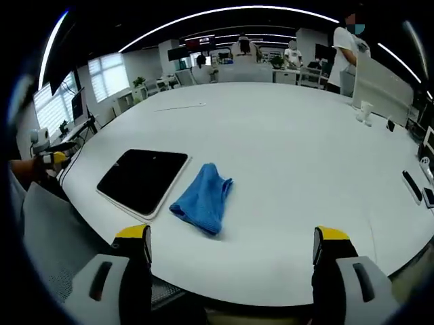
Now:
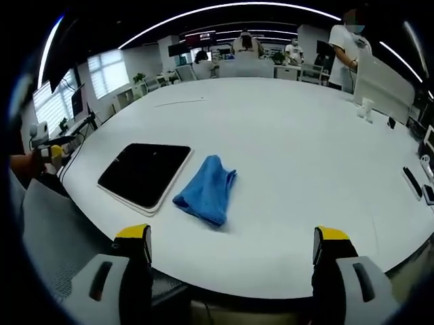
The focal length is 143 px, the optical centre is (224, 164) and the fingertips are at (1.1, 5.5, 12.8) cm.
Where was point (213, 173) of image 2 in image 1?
[209, 181]
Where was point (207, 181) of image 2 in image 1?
[203, 189]
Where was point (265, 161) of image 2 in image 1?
[262, 168]
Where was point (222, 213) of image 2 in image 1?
[217, 222]
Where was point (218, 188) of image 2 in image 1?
[214, 196]
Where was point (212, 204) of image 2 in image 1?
[208, 213]
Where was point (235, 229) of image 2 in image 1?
[231, 236]
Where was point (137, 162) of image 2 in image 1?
[137, 167]
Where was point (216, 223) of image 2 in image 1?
[211, 231]
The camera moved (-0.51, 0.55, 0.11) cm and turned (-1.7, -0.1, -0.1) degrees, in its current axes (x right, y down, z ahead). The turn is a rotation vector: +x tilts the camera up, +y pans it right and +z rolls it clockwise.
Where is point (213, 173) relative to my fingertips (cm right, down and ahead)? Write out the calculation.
Match in image 1: (209, 181)
Lens distortion: small
Without the rotation = (209, 181) rotated by (1.7, 0.1, 0.1) degrees = (209, 177)
Disparity in x = 209 − 213 = -4 px, too small to triangulate
Estimated depth ≈ 21.2 cm
Right of the camera = (x − centre x) × depth ÷ focal length = (213 − 224) × 21.2 ÷ 143 = -1.6 cm
Down from the camera = (y − centre y) × depth ÷ focal length = (173 − 164) × 21.2 ÷ 143 = 1.3 cm
From the fingertips = (right, down, depth) − fingertips = (-1.6, 1.3, 21.2) − (1.1, 5.5, 12.8) = (-2.7, -4.2, 8.4) cm
Would closing now pinch that exact spot? no
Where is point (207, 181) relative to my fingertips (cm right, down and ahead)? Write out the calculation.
Match in image 1: (203, 189)
Lens distortion: small
Without the rotation = (203, 189) rotated by (1.7, 0.1, 0.1) degrees = (203, 185)
Disparity in x = 203 − 207 = -4 px, too small to triangulate
Estimated depth ≈ 19.8 cm
Right of the camera = (x − centre x) × depth ÷ focal length = (207 − 224) × 19.8 ÷ 143 = -2.4 cm
Down from the camera = (y − centre y) × depth ÷ focal length = (181 − 164) × 19.8 ÷ 143 = 2.4 cm
From the fingertips = (right, down, depth) − fingertips = (-2.4, 2.4, 19.8) − (1.1, 5.5, 12.8) = (-3.5, -3.1, 7.0) cm
Would closing now pinch that exact spot? no
